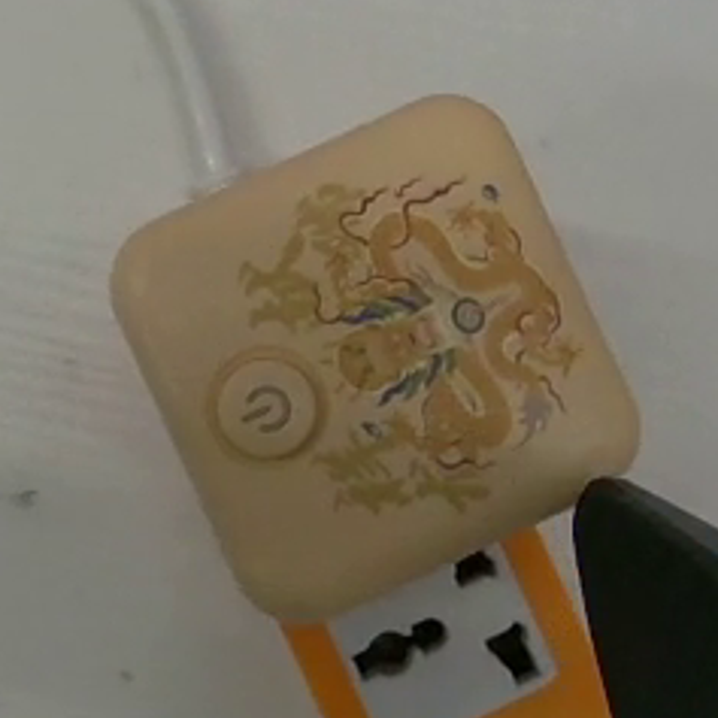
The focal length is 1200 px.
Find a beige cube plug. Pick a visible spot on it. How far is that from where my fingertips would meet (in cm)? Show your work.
Where the fingertips would meet: pixel (234, 508), depth: about 14.9 cm
Beige cube plug: pixel (386, 383), depth: about 15.0 cm
Forward = object depth - fingertip depth = 15.0 - 14.9 = 0.1 cm
Right of the fingertips: about 1.9 cm
Down from the fingertips: about -1.6 cm
Straight-line distance = sqrt(forward^2 + right^2 + down^2) = sqrt(0.1^2 + 1.9^2 + (-1.6)^2) = 2.5 cm
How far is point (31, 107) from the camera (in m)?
0.241
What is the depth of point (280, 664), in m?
0.240
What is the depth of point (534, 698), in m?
0.209
